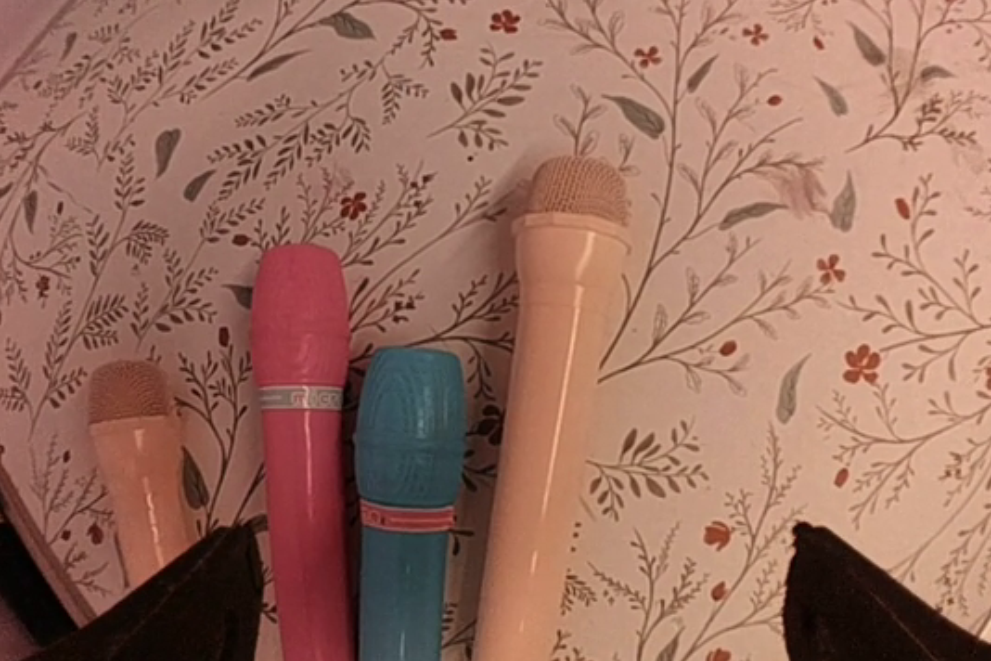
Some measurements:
**Is the claim 'the pink-headed mic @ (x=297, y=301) is not on the left side of the photo' correct?**
no

**To push the pink-headed mic off the nearer of the photo's left and right edges, which side of it do I poke, right or left?**
right

**Scanning this photo from bottom to top, which of the blue microphone @ (x=409, y=440) or the pink-headed mic do you reach last?**
the pink-headed mic

**Taking error as where the robot ended minus where it should be, in image x increasing rightward: if it should be at the blue microphone @ (x=409, y=440) but ended at the beige microphone @ (x=134, y=422), is the error negative or positive?**
negative

**Which way, right or left in the image, would the beige microphone @ (x=134, y=422) be shoved if the blue microphone @ (x=409, y=440) were pushed straight into it?**
left

**After rotating the image 180 degrees, would the blue microphone @ (x=409, y=440) be shown higher than the pink-headed mic?**
yes

